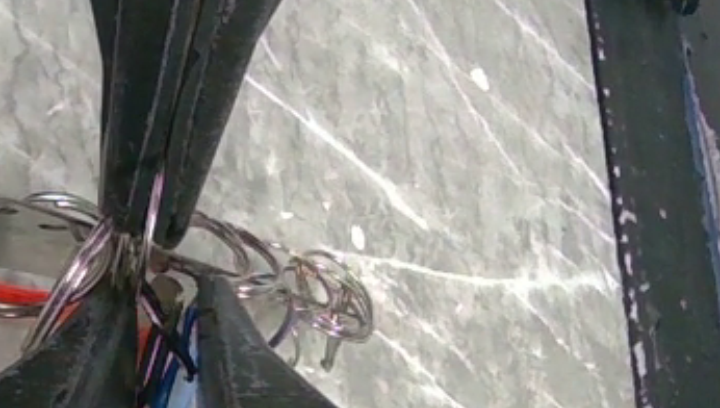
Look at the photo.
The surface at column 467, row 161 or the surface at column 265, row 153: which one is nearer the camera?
the surface at column 265, row 153
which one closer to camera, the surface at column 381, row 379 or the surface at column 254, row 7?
the surface at column 254, row 7
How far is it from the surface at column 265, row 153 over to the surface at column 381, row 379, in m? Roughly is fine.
0.08m
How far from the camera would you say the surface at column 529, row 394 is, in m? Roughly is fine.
0.33m
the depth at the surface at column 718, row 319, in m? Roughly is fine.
0.42m
